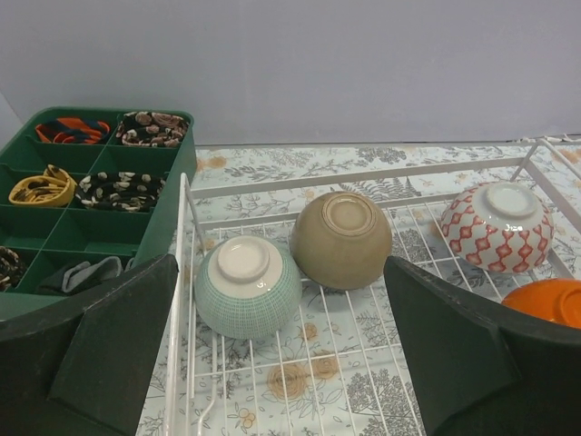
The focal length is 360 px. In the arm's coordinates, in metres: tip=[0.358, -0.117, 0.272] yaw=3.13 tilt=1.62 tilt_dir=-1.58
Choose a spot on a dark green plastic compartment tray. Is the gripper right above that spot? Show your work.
Dark green plastic compartment tray: pixel (75, 241)
Going straight down, the gripper lands at: (272, 419)
Error right in the picture ≈ -0.245 m
Error up in the picture ≈ 0.182 m
Picture right, in the arm's axes = (cos(yaw), sin(yaw)) = (cos(3.13), sin(3.13)) = (-1.000, 0.012)
Picture up, in the arm's axes = (-sin(yaw), cos(yaw)) = (-0.012, -1.000)
Move = error right × picture right + error up × picture up = -0.245 × (-1.000, 0.012) + 0.182 × (-0.012, -1.000) = (0.243, -0.185) m
New position = tip + move = (0.358, -0.117) + (0.243, -0.185) = (0.601, -0.302) m
Length of the move = √(0.243² + (-0.185)²) = 0.305 m
Lined up (within 0.02 m)? 0.305 ≥ 0.02, so no
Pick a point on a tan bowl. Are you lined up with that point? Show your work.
Tan bowl: pixel (341, 232)
Going straight down, the gripper lands at: (272, 419)
Error right in the picture ≈ 0.060 m
Error up in the picture ≈ 0.136 m
Picture right, in the arm's axes = (cos(yaw), sin(yaw)) = (cos(3.13), sin(3.13)) = (-1.000, 0.012)
Picture up, in the arm's axes = (-sin(yaw), cos(yaw)) = (-0.012, -1.000)
Move = error right × picture right + error up × picture up = 0.060 × (-1.000, 0.012) + 0.136 × (-0.012, -1.000) = (-0.062, -0.135) m
New position = tip + move = (0.358, -0.117) + (-0.062, -0.135) = (0.296, -0.252) m
Length of the move = √((-0.062)² + (-0.135)²) = 0.149 m
Lined up (within 0.02 m)? 0.149 ≥ 0.02, so no
